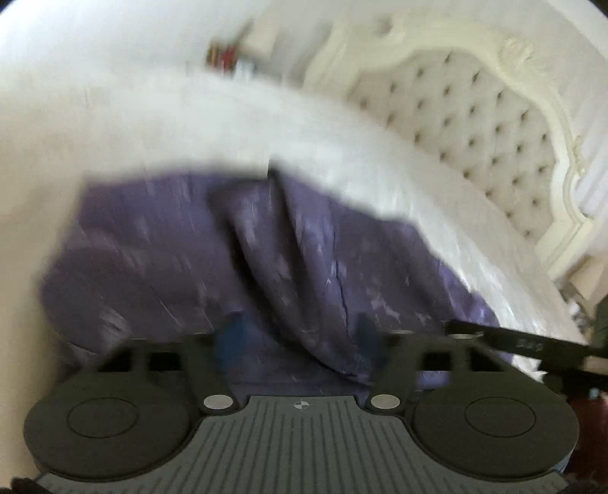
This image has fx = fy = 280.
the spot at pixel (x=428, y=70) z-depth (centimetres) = 109.6
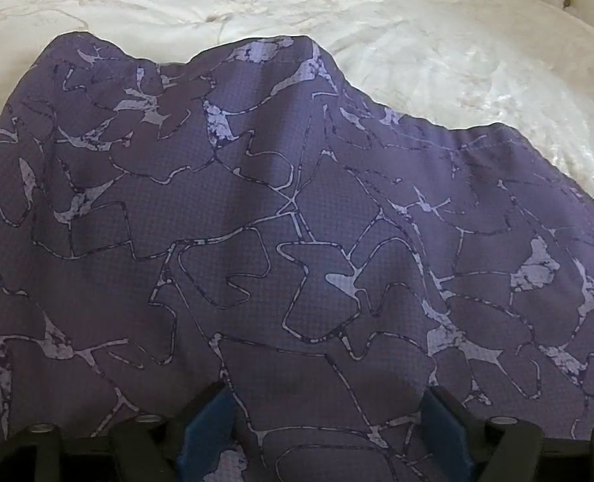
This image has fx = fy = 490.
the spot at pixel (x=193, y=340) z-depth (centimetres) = 14.3
